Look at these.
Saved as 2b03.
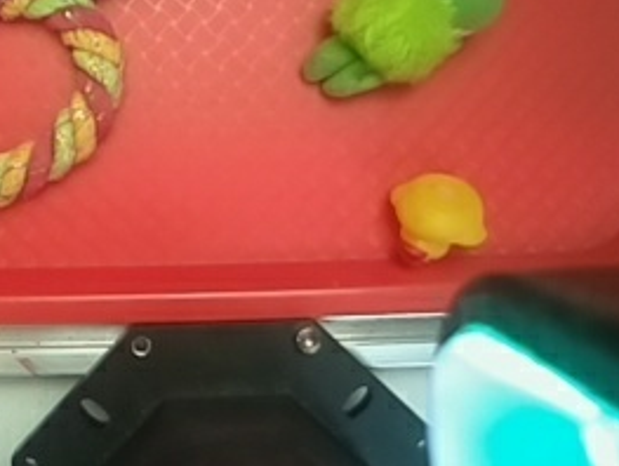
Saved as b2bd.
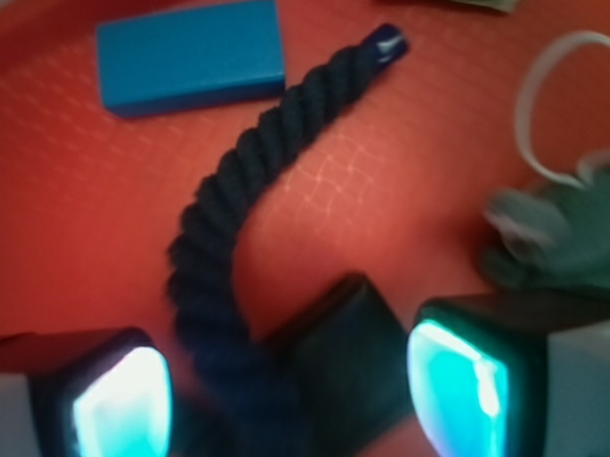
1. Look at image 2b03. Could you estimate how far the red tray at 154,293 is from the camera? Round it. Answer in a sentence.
It's 27 centimetres away.
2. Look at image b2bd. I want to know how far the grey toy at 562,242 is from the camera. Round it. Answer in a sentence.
It's roughly 8 centimetres from the lens.
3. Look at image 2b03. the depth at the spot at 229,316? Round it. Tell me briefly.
28 centimetres.
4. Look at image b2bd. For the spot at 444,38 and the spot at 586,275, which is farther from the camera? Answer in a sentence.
The spot at 444,38 is the farther one.
